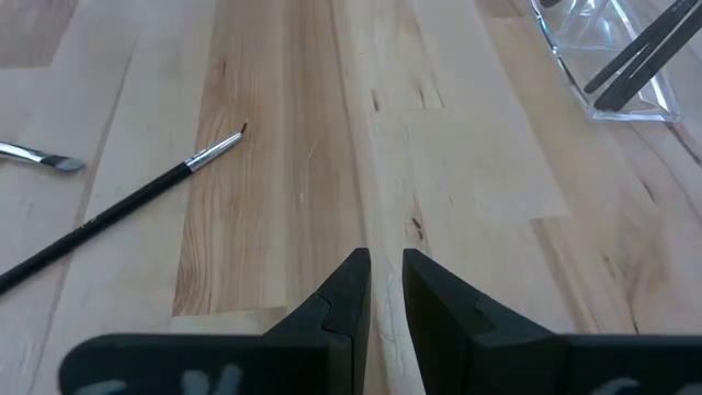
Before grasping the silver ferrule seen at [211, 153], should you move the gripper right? no
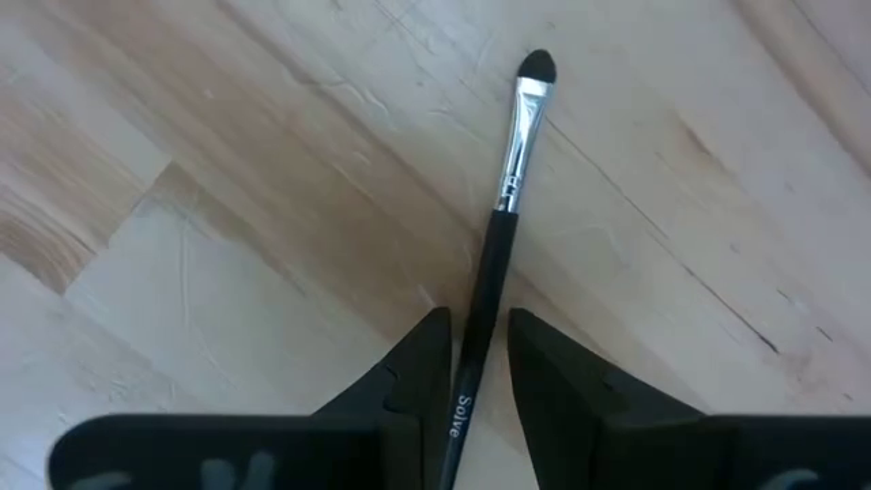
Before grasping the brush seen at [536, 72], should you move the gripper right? yes
